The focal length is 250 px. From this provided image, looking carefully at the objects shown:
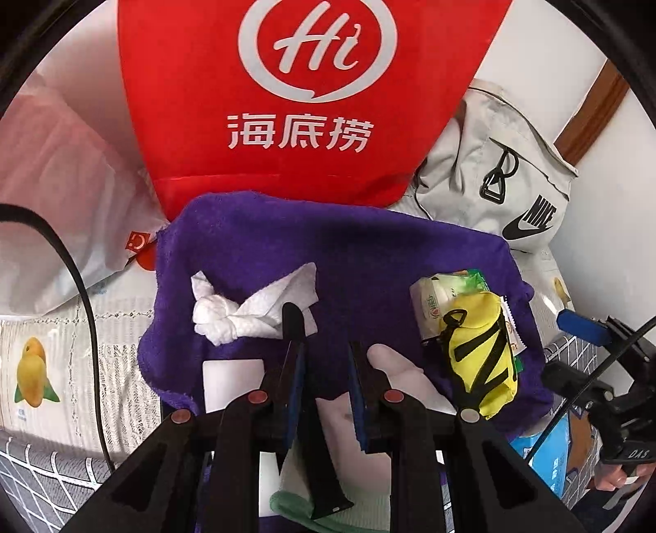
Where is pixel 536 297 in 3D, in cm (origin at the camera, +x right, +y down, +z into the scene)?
(31.5, 1.9, 27.3)

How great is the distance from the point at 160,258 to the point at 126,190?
0.066 metres

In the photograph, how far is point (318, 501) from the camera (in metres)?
0.084

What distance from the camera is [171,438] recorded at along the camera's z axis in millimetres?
54

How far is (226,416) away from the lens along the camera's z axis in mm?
66

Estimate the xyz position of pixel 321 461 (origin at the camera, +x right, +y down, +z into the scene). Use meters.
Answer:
(-0.001, 0.081, 0.096)

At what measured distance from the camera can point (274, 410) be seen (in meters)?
0.074

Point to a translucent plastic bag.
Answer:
(61,197)

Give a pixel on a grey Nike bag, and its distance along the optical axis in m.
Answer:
[504,172], 0.197 m

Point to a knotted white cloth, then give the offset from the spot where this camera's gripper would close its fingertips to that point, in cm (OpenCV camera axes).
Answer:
(245,308), offset (-4.8, -2.0, 2.1)

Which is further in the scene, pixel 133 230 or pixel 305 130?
pixel 133 230

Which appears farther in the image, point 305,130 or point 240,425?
point 305,130

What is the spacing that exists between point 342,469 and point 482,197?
26.4cm

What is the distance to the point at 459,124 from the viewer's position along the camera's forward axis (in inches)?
7.45

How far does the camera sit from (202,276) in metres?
0.154

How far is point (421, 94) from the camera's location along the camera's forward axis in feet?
0.404

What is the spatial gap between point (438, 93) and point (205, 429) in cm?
22.0

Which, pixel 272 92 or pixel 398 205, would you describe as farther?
pixel 398 205

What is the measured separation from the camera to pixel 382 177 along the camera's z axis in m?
0.195

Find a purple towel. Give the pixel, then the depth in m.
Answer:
(349, 250), 0.209 m

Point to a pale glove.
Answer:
(405, 386)

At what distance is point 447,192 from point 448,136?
2.43 inches
